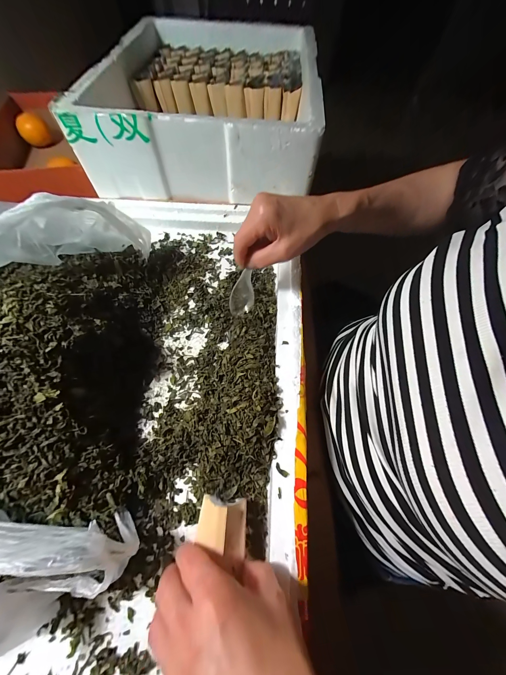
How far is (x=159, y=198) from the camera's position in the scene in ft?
1.354

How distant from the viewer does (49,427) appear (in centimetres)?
21.4

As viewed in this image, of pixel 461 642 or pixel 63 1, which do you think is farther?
pixel 63 1

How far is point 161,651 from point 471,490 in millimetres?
210

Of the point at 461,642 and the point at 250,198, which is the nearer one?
the point at 461,642

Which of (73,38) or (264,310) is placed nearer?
(264,310)

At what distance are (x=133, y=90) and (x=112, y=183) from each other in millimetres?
197

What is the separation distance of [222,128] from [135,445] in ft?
1.354

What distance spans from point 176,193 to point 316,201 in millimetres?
282

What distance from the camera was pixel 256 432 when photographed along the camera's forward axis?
24.6 cm

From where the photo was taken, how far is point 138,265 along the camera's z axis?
352 mm

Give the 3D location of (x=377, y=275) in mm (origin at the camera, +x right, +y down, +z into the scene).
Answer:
(417, -207, 809)

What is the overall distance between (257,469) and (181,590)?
0.349 feet

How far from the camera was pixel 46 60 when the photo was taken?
0.476 metres

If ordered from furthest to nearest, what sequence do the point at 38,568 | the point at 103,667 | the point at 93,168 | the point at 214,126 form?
the point at 93,168 > the point at 214,126 > the point at 103,667 > the point at 38,568

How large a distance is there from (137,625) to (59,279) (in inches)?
13.37

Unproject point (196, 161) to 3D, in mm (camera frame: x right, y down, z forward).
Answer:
(-88, -272, 374)

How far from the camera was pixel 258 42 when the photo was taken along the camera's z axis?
53.4cm

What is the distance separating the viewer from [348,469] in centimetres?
24.8

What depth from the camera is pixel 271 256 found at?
0.264 m

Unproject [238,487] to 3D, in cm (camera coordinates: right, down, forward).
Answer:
(-1.5, 15.3, 24.6)

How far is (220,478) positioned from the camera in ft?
0.822

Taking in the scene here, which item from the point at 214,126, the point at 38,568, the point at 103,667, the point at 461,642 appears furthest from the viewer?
the point at 214,126
